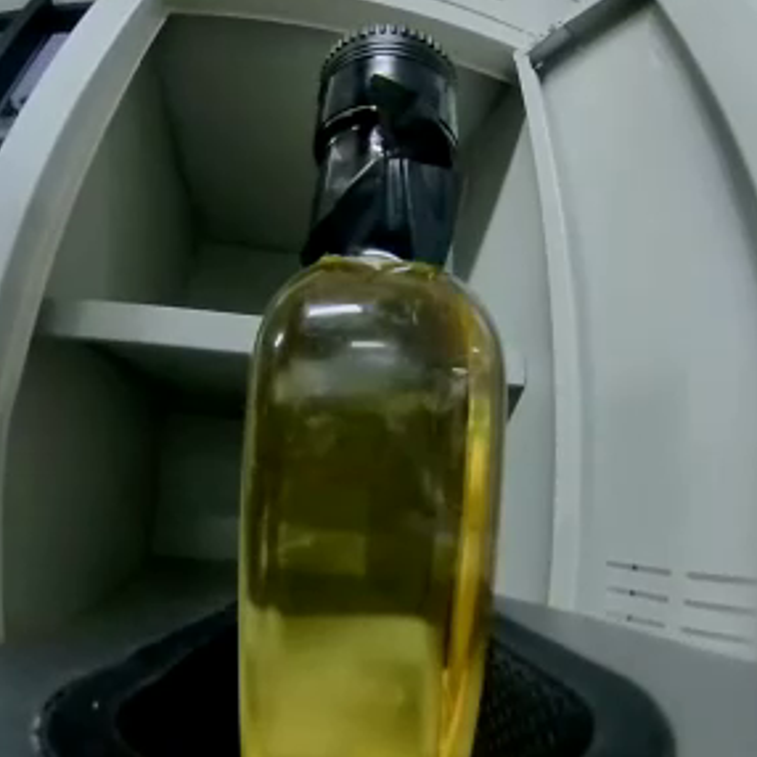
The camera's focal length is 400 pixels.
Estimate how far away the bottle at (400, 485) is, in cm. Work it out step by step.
True size ≈ 4.2 cm
Edge pixels: (245, 475), (499, 492)
Apparent size = √((499 − 245)² + (492 − 475)²) = 255 px
Distance = focal length × true size ÷ apparent size = 400 × 4.2 ÷ 255 = 6.6 cm
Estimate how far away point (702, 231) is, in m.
0.13
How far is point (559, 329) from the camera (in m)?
0.18
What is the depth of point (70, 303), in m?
0.18
